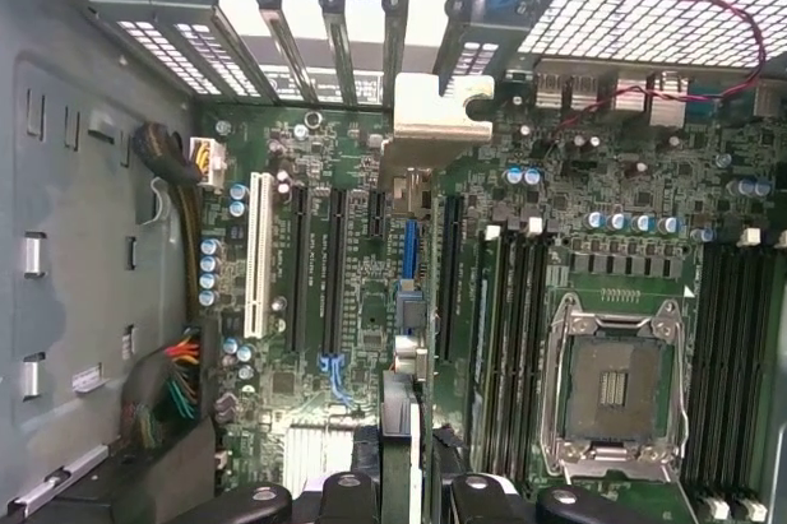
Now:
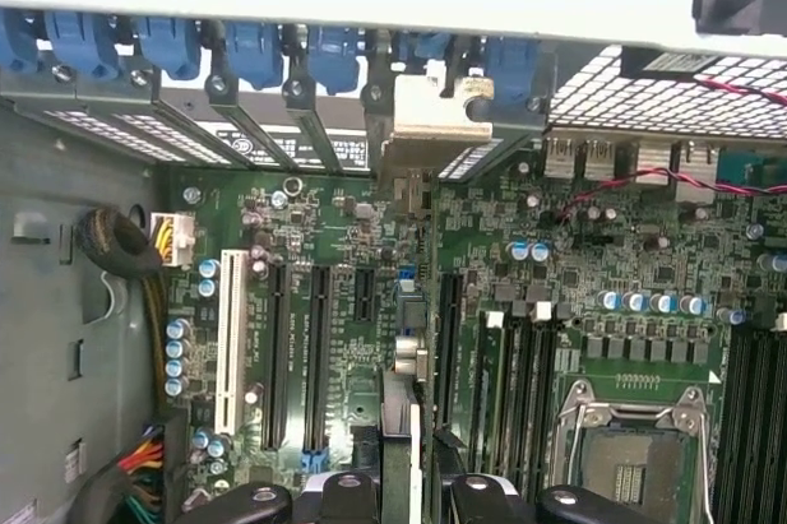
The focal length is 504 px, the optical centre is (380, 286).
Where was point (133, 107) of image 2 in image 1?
[195, 14]
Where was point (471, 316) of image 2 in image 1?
[471, 236]
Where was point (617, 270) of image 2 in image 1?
[602, 195]
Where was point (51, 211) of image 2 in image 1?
[116, 116]
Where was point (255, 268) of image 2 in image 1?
[280, 190]
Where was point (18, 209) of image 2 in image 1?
[94, 107]
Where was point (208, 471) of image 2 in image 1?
[236, 376]
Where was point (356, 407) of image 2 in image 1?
[369, 317]
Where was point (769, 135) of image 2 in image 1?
[731, 64]
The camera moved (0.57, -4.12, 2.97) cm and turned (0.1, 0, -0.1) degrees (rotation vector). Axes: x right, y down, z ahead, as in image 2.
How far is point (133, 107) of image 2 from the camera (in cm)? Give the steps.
Match in image 1: (195, 14)
Lens distortion: small
Corrected for the turn = (195, 14) rotated by (-0.1, 0, 0.1) degrees = (196, 15)
Parallax in y = 15 - 107 = -92 px
Pixels from centre = 15 - 286 = -271 px
Depth = (focal length * move down - pixels from centre * move ahead) / parallax = (504 * (-4.12) - (-271) * 2.97) / (-92) = (-2076.48 - (-804.87)) / (-92) = -1271.61 / (-92) = 13.8 cm
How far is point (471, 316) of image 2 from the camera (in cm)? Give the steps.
Match in image 1: (471, 236)
Lens distortion: small
Corrected for the turn = (471, 236) rotated by (-0.1, 0, 0.1) degrees = (471, 237)
Parallax in y = 237 - 316 = -79 px
Pixels from centre = 237 - 286 = -49 px
Depth = (focal length * move down - pixels from centre * move ahead) / parallax = (504 * (-4.12) - (-49) * 2.97) / (-79) = (-2076.48 - (-145.53)) / (-79) = -1930.95 / (-79) = 24.4 cm
